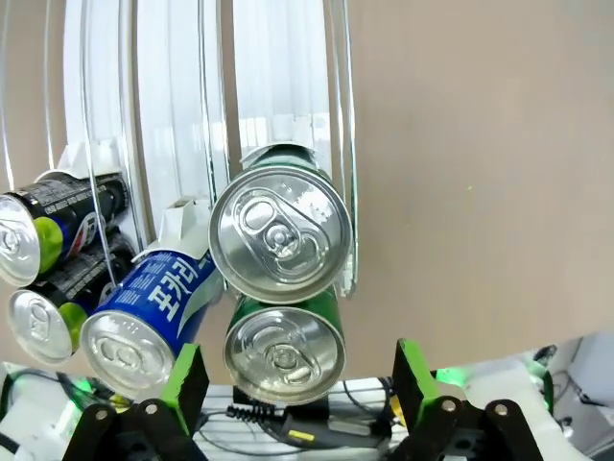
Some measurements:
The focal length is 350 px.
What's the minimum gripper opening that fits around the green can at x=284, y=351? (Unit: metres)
About 0.050 metres
